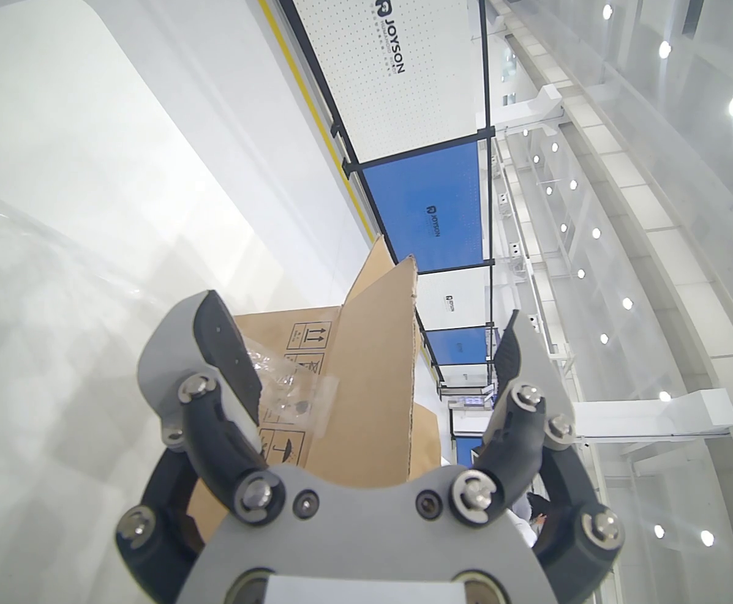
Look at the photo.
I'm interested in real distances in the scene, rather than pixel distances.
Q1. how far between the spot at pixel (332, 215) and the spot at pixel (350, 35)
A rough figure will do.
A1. My estimate is 4 feet.

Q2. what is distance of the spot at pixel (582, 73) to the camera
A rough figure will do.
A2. Estimated at 26 feet.

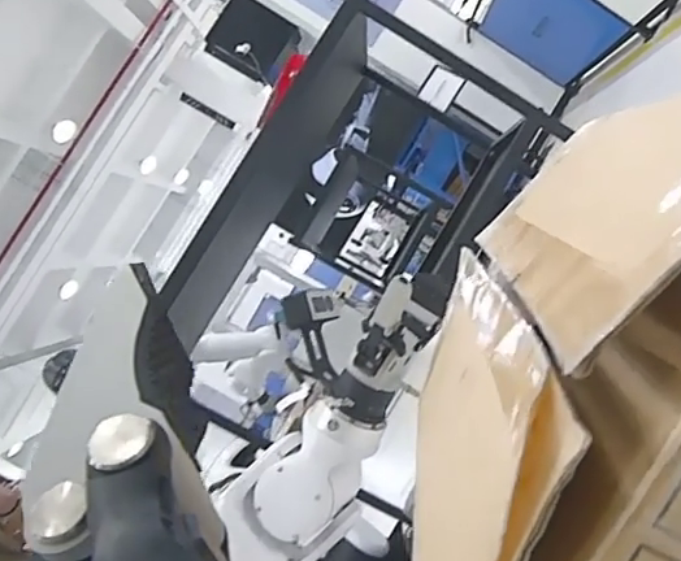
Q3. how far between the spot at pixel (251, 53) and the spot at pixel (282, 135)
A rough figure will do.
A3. My estimate is 11 feet.

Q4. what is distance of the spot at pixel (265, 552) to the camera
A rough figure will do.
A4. Estimated at 2 feet.

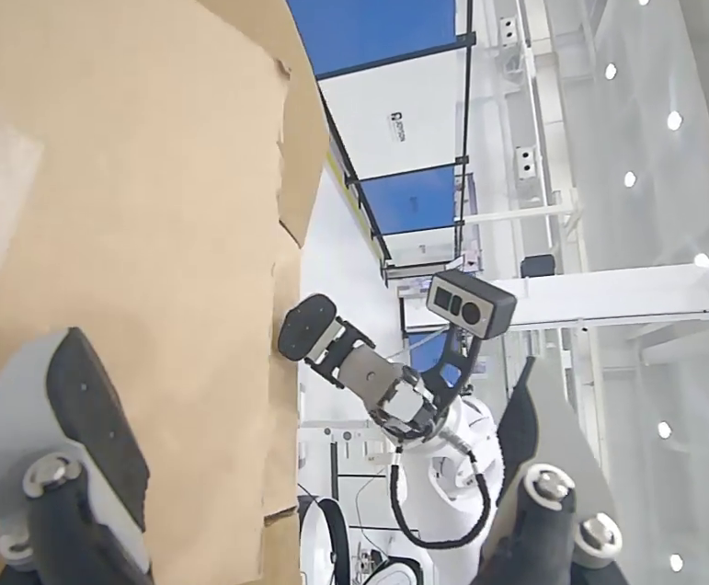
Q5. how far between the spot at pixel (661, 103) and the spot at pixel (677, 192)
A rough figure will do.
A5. My estimate is 5 feet.

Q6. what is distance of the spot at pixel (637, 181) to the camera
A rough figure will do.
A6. Estimated at 27 feet.

